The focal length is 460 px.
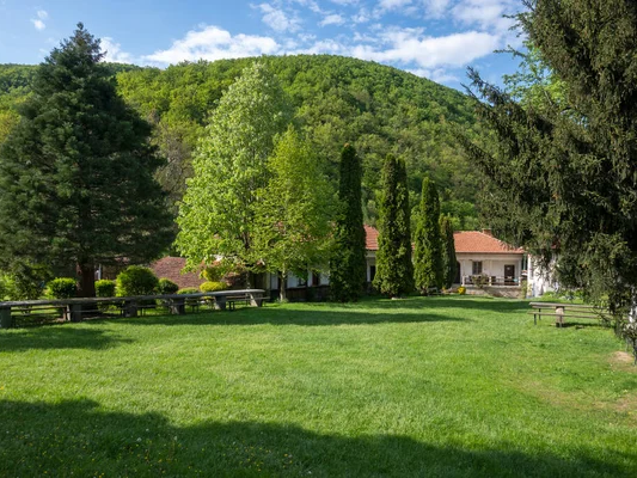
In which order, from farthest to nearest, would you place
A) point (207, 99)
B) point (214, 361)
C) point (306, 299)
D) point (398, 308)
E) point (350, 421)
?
point (207, 99) → point (306, 299) → point (398, 308) → point (214, 361) → point (350, 421)

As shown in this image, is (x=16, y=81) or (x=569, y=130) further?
(x=16, y=81)

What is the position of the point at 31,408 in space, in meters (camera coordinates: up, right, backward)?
(-2.23, -3.78, -5.97)

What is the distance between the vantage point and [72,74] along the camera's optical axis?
53.9 ft

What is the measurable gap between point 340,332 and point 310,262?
9.70 meters

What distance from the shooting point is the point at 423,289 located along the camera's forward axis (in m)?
31.1

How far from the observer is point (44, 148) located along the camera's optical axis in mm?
15421

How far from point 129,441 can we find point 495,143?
22.7 feet

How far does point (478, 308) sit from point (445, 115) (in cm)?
3995

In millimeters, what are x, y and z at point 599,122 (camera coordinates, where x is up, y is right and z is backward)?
(1658, 3993, -6656)

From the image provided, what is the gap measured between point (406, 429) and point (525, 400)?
8.38ft

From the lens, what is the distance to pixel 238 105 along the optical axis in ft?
78.2

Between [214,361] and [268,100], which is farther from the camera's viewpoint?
[268,100]

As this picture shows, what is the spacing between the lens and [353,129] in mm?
51080

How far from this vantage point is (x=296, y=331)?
13.5 m

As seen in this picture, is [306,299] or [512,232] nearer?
[512,232]

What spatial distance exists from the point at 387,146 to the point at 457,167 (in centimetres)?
847

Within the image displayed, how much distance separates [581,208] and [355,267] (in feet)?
59.3

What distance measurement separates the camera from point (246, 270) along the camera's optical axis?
23.8 m

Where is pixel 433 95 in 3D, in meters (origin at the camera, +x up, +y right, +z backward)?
(19.23, 15.29, -61.90)

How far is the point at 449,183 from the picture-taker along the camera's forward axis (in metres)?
54.4

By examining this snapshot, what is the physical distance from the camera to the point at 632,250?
6788 mm

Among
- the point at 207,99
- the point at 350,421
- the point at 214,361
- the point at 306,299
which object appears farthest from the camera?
the point at 207,99
